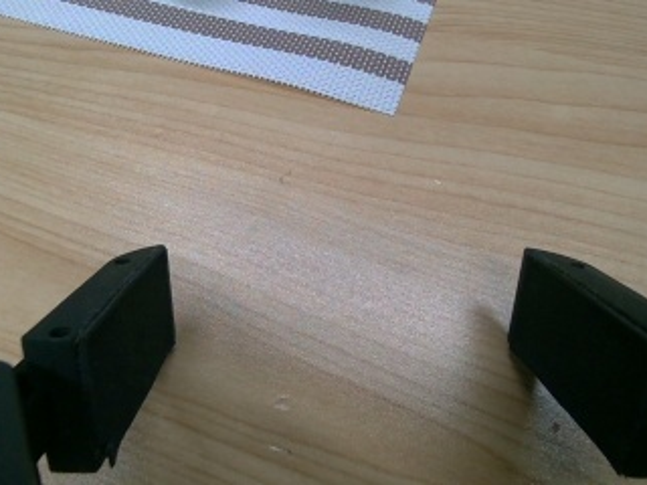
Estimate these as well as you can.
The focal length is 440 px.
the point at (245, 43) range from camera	152 millimeters
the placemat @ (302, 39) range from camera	154 millimeters
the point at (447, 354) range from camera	103 millimeters
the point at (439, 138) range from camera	135 millimeters
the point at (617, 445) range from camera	65 millimeters
